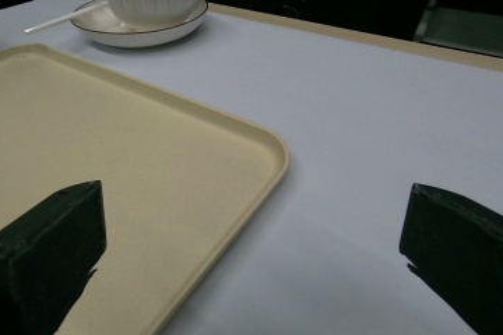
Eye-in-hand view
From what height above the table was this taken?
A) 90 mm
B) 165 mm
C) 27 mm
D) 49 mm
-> B
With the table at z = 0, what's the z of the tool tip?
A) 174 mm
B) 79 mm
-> B
